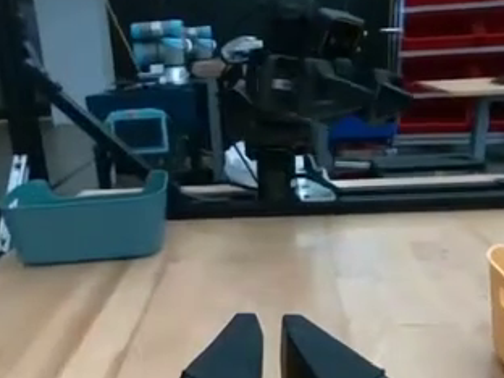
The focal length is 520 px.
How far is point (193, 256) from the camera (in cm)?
63.9
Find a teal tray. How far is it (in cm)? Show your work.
Pixel: (68, 230)
Endpoints: (7, 225), (165, 213)
Apparent size = sqrt((165 - 7)**2 + (225 - 213)**2) = 158 px
Real size ~ 18.7 cm
Depth = focal length * real size / apparent size = 520 * 18.7 / 158 = 61.5 cm
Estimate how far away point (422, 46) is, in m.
3.795
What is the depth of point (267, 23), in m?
0.610
